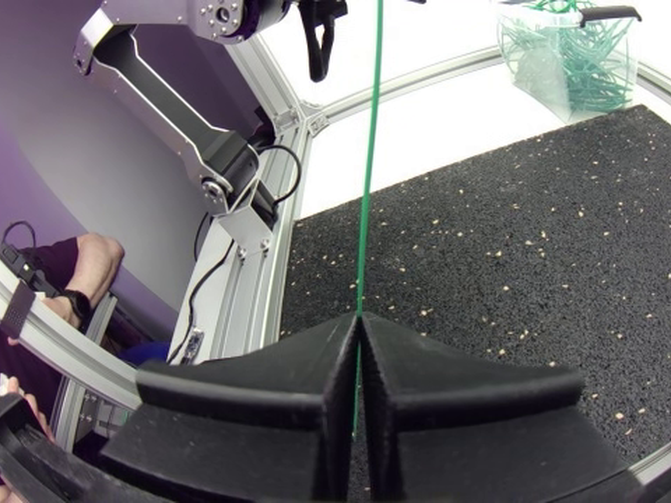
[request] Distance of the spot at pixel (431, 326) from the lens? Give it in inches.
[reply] 10.3 inches
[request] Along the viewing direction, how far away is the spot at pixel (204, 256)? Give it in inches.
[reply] 22.2 inches
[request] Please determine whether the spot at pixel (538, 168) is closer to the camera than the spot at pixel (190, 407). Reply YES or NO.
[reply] NO
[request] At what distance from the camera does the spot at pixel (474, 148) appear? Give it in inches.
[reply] 15.9 inches
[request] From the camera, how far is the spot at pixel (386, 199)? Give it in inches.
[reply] 15.9 inches
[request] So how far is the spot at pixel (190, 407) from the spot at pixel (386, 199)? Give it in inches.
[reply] 15.1 inches
